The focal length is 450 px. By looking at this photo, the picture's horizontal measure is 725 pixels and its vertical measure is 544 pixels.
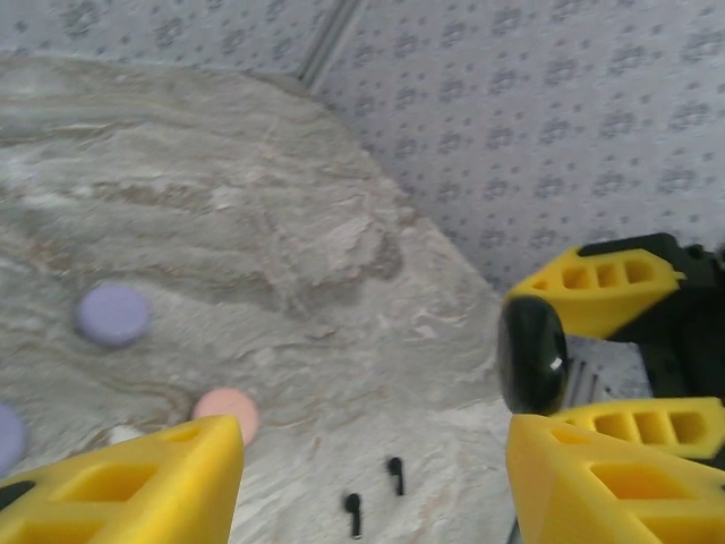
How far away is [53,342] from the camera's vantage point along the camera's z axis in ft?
1.018

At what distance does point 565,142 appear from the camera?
0.672 meters

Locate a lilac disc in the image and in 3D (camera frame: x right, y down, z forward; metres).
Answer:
(113, 314), at (-0.183, 0.031, 0.328)

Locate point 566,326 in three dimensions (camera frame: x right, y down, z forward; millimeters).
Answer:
(91, 24, 195)

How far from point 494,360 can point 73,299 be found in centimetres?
50.3

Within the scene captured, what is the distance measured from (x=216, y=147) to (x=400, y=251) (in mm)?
285

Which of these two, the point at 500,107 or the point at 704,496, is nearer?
the point at 704,496

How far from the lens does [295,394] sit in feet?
1.310

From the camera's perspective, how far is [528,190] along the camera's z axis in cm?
72.0

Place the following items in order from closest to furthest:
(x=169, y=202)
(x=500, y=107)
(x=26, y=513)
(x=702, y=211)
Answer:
(x=26, y=513) → (x=169, y=202) → (x=702, y=211) → (x=500, y=107)

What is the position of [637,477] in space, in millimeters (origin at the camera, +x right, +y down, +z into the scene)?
(44, 33, 70)

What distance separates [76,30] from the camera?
1.620 feet

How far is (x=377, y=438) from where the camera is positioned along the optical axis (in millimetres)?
422

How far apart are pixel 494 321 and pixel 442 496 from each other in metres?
0.320

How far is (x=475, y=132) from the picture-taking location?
739mm

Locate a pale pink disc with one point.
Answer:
[227, 410]

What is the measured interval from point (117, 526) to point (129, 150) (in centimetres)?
48.8

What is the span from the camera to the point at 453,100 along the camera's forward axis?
0.744m

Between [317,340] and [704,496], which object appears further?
[317,340]
